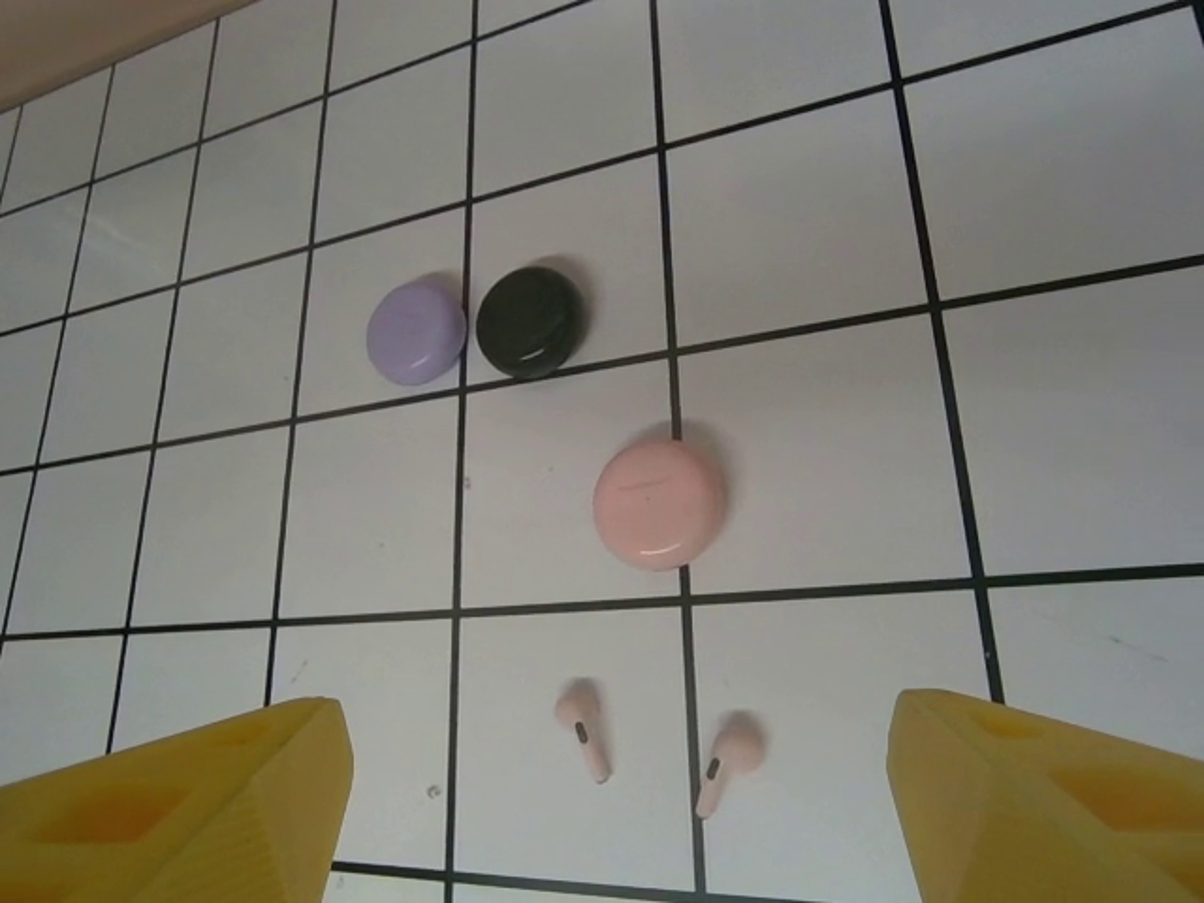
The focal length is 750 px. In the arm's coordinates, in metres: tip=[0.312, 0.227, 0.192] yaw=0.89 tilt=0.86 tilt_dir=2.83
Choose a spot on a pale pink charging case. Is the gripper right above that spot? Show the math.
Pale pink charging case: pixel (659, 493)
Going straight down, the gripper lands at: (819, 714)
Error right in the picture ≈ -0.046 m
Error up in the picture ≈ 0.077 m
Picture right, in the arm's axes = (cos(yaw), sin(yaw)) = (cos(0.89), sin(0.89)) = (0.629, 0.777)
Picture up, in the arm's axes = (-sin(yaw), cos(yaw)) = (-0.777, 0.629)
Move = error right * picture right + error up * picture up = -0.046 * (0.629, 0.777) + 0.077 * (-0.777, 0.629) = (-0.089, 0.013) m
Goal = tip + move = (0.312, 0.227) + (-0.089, 0.013) = (0.223, 0.240) m
Length of the move = sqrt((-0.089)^2 + 0.013^2) = 0.090 m
Lined up (within 0.02 m)? 0.090 >= 0.02, so no
